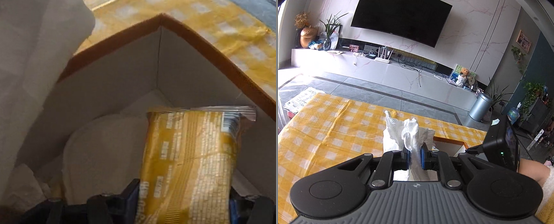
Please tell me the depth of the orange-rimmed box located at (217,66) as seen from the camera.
162 millimeters.

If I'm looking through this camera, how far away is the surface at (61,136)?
227 millimeters.

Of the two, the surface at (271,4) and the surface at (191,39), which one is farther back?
The surface at (271,4).

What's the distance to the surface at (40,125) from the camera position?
199 millimeters.

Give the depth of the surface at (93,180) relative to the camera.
216 millimeters.

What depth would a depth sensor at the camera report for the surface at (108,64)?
206 millimeters.

